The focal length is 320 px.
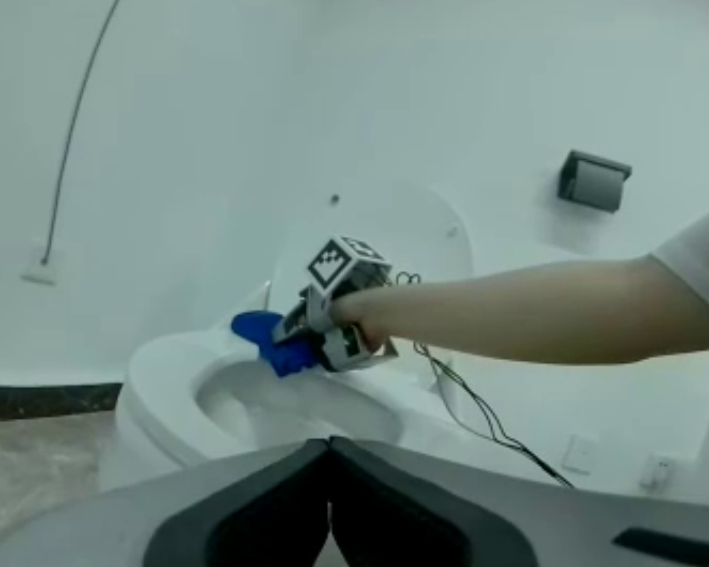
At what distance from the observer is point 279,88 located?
112.0cm

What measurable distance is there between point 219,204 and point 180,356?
2.806ft

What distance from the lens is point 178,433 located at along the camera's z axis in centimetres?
16.4

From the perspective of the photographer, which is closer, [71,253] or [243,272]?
[71,253]

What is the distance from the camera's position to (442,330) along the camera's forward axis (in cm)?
31.3

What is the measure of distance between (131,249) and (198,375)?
699mm

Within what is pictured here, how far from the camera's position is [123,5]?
506 millimetres

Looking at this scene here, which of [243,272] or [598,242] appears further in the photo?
[243,272]

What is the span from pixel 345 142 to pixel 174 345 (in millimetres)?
948

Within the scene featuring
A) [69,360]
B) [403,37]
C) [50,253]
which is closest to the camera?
[50,253]

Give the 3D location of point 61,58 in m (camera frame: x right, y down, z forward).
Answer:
(-0.612, -0.490, 0.439)

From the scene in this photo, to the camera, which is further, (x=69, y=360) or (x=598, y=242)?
(x=598, y=242)

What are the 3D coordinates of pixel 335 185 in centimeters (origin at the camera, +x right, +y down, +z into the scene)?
(-6.1, -33.0, 105.4)

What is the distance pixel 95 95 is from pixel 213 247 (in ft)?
2.022

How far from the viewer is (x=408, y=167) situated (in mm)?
990

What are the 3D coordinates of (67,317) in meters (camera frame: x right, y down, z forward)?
(-0.721, 0.091, 0.634)

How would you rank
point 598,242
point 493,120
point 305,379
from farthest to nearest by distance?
point 493,120
point 598,242
point 305,379

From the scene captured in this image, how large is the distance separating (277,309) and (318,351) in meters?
0.183

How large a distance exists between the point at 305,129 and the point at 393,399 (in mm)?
1032

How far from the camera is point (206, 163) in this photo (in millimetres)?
923

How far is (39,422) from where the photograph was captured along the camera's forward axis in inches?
22.08

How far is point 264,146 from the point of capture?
1.149 m

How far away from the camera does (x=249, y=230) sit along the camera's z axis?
3.686ft
